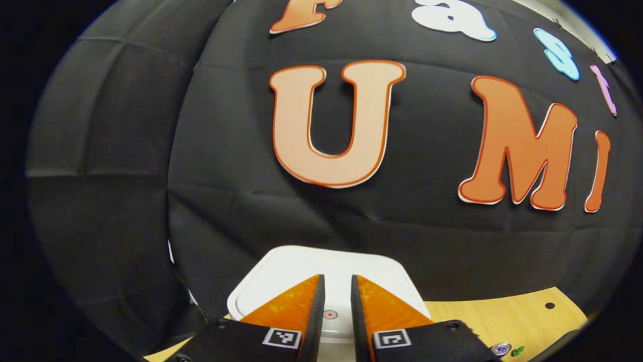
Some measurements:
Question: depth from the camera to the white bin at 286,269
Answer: approx. 27.0 centimeters

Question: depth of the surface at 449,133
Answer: approx. 38.9 centimeters

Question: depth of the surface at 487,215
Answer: approx. 38.8 centimeters

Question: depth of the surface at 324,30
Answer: approx. 44.3 centimeters

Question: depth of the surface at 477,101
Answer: approx. 34.6 centimeters

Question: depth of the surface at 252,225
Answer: approx. 57.7 centimeters

